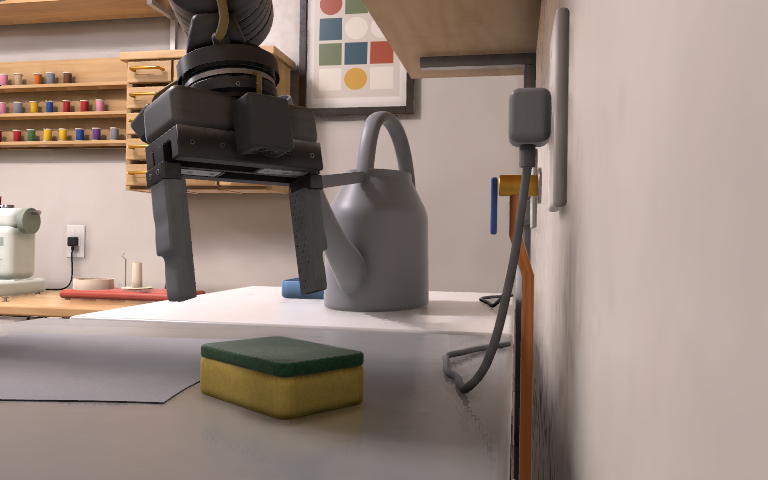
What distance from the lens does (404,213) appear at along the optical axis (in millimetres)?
965

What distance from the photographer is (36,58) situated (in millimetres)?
2448

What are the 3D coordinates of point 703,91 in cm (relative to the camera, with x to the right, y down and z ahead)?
(5.0, -2.3, 10.6)

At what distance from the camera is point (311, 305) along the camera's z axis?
103.1cm

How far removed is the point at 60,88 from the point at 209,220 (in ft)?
2.348

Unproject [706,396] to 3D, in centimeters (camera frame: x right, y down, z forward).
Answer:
(4.8, 2.3, 10.1)

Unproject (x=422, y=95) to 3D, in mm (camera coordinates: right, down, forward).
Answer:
(124, -465, 2177)

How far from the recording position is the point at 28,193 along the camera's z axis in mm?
2453

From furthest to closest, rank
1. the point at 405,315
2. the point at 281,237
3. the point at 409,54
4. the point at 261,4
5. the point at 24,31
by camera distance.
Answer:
1. the point at 24,31
2. the point at 281,237
3. the point at 409,54
4. the point at 405,315
5. the point at 261,4

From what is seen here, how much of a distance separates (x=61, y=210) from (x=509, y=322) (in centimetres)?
206.4

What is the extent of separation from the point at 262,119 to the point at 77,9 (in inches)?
87.08

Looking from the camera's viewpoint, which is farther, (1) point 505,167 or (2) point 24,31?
(2) point 24,31

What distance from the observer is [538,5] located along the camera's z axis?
0.924 metres

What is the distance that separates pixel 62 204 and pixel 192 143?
89.09 inches

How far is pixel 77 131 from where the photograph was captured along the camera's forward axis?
7.719ft

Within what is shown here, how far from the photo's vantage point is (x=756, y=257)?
0.266ft

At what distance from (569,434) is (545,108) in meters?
0.191

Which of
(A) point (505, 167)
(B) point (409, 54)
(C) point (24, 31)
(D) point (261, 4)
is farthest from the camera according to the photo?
(C) point (24, 31)

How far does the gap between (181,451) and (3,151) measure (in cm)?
255.0

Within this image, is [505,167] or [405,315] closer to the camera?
[405,315]

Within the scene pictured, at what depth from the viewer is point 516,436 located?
1283 mm

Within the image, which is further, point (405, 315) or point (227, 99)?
point (405, 315)

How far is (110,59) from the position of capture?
2.378 meters
